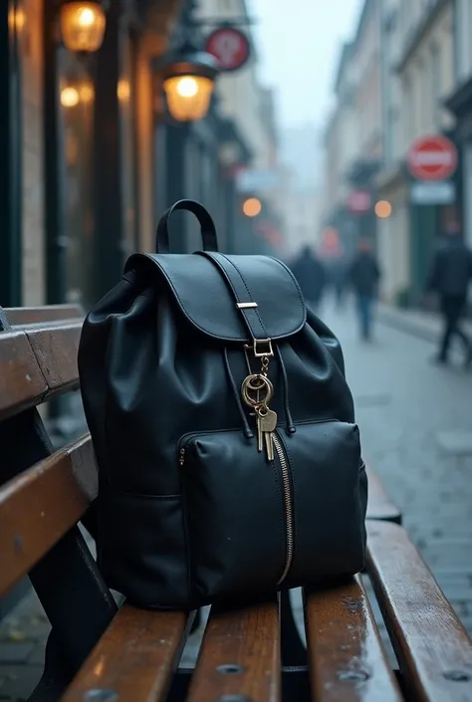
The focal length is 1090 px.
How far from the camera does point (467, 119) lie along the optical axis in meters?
22.4

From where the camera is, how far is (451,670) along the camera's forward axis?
1715 mm

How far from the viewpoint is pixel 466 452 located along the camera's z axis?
23.6 feet

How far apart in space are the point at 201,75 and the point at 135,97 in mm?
1633

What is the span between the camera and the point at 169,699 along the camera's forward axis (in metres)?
1.94

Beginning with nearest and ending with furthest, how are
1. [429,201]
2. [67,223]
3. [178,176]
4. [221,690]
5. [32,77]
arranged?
[221,690], [32,77], [67,223], [178,176], [429,201]

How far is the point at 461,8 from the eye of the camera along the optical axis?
23891 mm

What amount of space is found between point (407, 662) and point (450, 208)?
82.5ft

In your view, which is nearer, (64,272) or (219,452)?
(219,452)

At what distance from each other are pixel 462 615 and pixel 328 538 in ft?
6.32

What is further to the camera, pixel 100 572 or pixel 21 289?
pixel 21 289

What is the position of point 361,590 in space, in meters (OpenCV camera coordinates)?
(0.25, 0.48, 2.19)

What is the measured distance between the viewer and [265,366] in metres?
2.08

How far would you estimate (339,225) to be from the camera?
78875 mm

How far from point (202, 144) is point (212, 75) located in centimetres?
910

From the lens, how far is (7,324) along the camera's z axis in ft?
6.95

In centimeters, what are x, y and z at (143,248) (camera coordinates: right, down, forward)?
(-95, -106, 1132)

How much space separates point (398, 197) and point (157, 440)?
34996 millimetres

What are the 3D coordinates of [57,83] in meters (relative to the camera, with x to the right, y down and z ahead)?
(-1.15, -1.73, 7.05)

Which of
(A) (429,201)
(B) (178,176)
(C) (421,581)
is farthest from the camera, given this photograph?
(A) (429,201)

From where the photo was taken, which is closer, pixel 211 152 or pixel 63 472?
pixel 63 472

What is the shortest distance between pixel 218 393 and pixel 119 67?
7323mm

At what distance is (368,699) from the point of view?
62.2 inches
